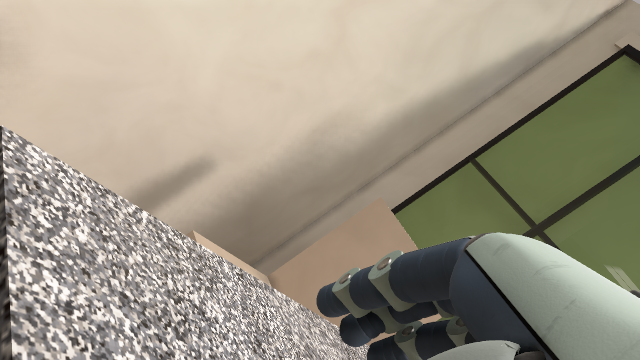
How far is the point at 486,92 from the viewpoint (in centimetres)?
296.6

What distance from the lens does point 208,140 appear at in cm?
230.8

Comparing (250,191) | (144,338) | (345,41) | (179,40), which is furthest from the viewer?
(250,191)

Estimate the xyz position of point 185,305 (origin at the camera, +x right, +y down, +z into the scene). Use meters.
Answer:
(-0.094, 0.088, 0.350)

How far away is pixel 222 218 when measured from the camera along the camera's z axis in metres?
2.728

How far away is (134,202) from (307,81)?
3.282 feet

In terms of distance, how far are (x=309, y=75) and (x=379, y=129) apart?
643mm

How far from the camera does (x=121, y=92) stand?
1953 mm

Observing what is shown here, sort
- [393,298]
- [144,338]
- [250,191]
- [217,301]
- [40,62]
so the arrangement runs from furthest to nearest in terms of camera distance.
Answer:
[250,191] → [40,62] → [217,301] → [144,338] → [393,298]

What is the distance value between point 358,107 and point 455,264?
2508 millimetres

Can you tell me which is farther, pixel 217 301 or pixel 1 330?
pixel 217 301

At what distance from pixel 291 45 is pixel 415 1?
24.21 inches

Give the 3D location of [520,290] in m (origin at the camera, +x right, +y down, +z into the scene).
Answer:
(0.036, 0.020, 0.089)

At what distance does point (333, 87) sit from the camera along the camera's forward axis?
95.04 inches

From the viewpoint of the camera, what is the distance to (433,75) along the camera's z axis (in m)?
2.662

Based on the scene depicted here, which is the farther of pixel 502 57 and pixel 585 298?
pixel 502 57

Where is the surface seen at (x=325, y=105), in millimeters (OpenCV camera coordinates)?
(27, -369, 2474)

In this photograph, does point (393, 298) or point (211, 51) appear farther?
point (211, 51)

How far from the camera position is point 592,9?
2.855m

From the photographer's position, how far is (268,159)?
2.564 meters

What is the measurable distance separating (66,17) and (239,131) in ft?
2.892

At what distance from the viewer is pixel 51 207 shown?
28.4 cm
